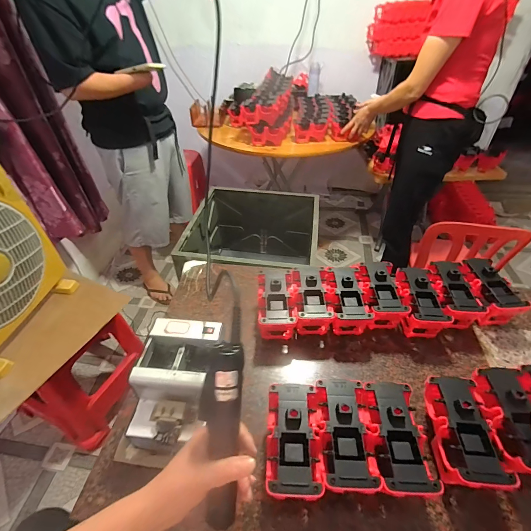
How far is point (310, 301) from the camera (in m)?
0.64
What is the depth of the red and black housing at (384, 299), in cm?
68.8
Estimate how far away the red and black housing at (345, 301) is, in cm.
67.5
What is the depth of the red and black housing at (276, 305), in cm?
67.0
